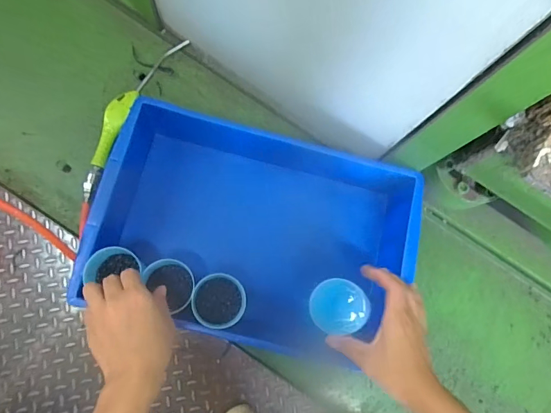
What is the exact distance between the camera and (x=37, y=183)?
0.58 meters

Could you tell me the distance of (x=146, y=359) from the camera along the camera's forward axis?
0.35 meters

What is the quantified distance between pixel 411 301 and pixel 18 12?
2.304ft

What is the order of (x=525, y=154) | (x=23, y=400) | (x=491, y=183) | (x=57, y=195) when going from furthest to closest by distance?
(x=23, y=400) → (x=57, y=195) → (x=491, y=183) → (x=525, y=154)

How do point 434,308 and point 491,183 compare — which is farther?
point 434,308

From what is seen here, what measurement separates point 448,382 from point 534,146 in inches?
16.15

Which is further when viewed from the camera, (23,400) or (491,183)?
(23,400)

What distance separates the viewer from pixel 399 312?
0.42m

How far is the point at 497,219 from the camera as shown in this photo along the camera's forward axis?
0.63 metres

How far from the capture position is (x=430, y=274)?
0.63 metres

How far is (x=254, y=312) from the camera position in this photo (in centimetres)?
59.3

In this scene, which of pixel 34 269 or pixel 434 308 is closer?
pixel 434 308

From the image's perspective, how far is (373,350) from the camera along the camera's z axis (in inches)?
16.54

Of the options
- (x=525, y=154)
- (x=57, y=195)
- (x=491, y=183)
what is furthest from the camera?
(x=57, y=195)

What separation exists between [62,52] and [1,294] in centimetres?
62.9

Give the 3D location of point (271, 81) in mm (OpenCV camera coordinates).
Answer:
(-6, -189, 600)

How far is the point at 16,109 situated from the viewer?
59.7 centimetres

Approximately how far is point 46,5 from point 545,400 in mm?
988

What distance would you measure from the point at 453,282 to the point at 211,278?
0.39 meters

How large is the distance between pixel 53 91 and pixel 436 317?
68.9cm

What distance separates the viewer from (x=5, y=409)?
2.899ft

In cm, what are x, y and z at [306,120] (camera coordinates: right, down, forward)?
(4.9, -13.5, 62.0)

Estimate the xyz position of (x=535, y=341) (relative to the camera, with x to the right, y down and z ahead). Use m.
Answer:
(0.413, 0.214, 0.632)
